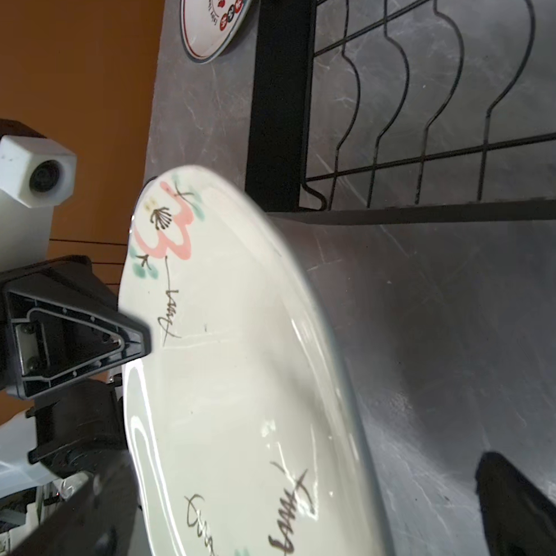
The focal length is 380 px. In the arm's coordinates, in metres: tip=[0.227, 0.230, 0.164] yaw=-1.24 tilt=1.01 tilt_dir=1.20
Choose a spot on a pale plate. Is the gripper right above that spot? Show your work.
Pale plate: at (264, 517)
Going straight down, the gripper lands at: (530, 385)
Gap right in the image ~ -0.047 m
Gap up in the image ~ -0.036 m
Image right, in the arm's axes = (cos(yaw), sin(yaw)) = (cos(-1.24), sin(-1.24)) = (0.325, -0.946)
Image up, in the arm's axes = (-sin(yaw), cos(yaw)) = (0.946, 0.325)
Move = gap right * image right + gap up * image up = -0.047 * (0.325, -0.946) + (-0.036) * (0.946, 0.325) = (-0.049, 0.033) m
Target = tip + move = (0.227, 0.230) + (-0.049, 0.033) = (0.178, 0.263) m
Distance to move = sqrt((-0.049)**2 + 0.033**2) = 0.059 m
Lined up (within 0.02 m)? 0.059 >= 0.02, so no
